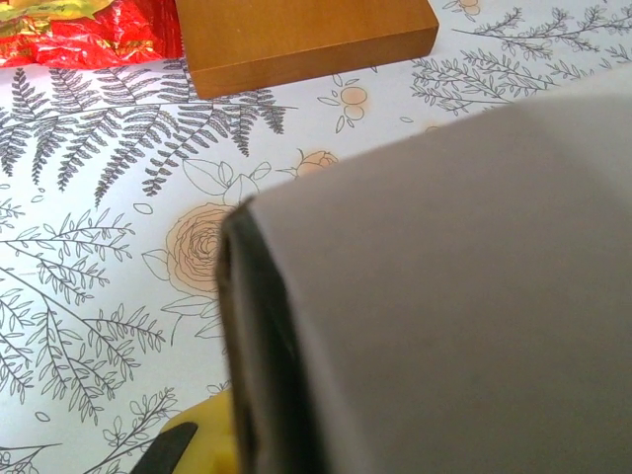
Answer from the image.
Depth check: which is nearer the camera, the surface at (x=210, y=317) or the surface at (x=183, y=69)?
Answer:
surface at (x=210, y=317)
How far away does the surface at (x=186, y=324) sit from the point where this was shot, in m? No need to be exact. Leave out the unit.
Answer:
0.15
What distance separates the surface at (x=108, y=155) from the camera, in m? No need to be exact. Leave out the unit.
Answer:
0.17
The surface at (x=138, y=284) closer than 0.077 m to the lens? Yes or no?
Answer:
No
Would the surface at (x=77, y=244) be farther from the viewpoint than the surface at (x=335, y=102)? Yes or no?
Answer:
No
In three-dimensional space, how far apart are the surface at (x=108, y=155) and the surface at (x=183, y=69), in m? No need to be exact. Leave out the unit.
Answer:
0.06
